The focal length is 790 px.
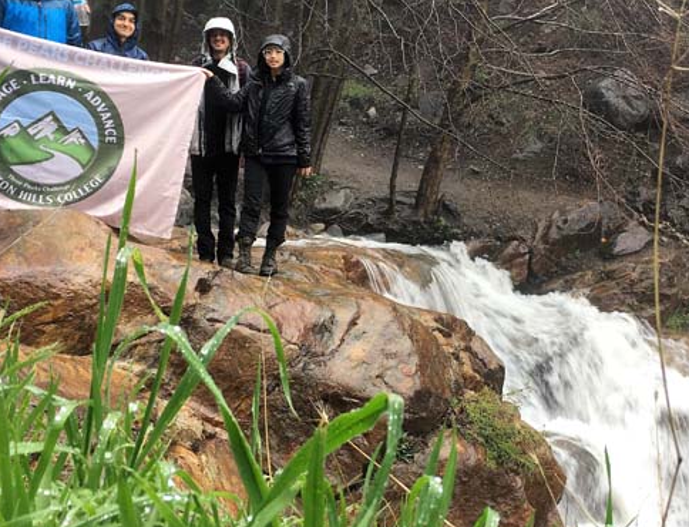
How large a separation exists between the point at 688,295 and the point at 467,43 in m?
4.93

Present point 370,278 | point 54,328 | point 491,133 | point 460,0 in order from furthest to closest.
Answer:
point 491,133
point 460,0
point 370,278
point 54,328

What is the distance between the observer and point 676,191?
13.4m

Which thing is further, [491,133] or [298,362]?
[491,133]

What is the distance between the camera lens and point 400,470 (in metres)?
5.57

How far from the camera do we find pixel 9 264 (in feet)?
15.6

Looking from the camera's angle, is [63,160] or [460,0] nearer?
[63,160]

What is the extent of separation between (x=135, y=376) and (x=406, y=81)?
29.4 feet

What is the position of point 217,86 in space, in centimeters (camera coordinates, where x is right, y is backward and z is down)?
(-91, -566, -127)

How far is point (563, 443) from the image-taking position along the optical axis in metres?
7.94

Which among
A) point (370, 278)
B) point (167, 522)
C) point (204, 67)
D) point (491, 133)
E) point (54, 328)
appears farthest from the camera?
point (491, 133)

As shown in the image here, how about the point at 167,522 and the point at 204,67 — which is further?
the point at 204,67

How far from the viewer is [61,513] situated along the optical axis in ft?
4.31

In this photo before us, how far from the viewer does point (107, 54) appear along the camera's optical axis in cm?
629

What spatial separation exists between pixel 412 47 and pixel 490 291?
138 inches

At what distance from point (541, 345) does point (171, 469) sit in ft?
28.6

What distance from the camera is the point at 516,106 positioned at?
13736 mm

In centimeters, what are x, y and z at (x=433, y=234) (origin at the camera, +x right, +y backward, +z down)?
(147, -1299, -48)

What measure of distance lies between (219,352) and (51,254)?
1206mm

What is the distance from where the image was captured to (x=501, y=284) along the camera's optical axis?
11562 millimetres

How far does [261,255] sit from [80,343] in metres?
3.15

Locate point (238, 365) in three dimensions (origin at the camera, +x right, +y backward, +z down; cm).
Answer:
(-69, -514, 66)

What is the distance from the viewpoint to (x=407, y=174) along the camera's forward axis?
16592mm
